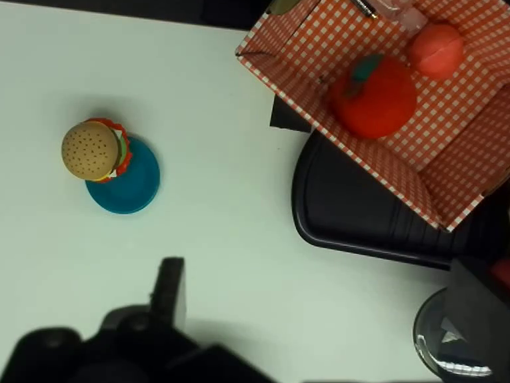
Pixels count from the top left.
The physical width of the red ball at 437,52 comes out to 2 inches.
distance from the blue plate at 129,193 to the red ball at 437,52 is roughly 15 inches
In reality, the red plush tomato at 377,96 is 3 inches wide.
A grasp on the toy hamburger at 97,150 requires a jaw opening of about 3 inches.
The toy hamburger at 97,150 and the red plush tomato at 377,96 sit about 12 inches from each other.
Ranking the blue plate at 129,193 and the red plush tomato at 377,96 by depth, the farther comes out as the blue plate.
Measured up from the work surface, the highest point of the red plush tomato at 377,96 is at 4 inches.
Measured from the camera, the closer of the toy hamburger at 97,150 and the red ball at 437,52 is the red ball.
